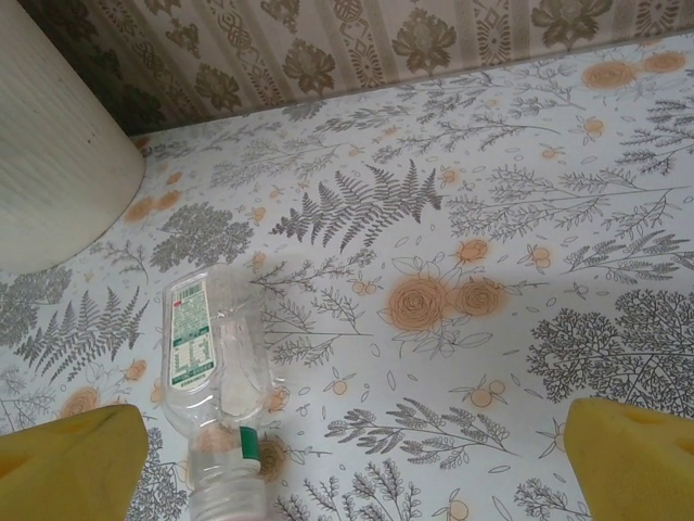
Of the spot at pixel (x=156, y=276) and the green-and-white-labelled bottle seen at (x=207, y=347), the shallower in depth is the green-and-white-labelled bottle seen at (x=207, y=347).
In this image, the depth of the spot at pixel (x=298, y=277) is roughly 14 in.
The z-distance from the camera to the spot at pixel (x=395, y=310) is 12 in.
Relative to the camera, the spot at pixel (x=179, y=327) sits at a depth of 11 in.
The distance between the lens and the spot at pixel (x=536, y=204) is 12 in.
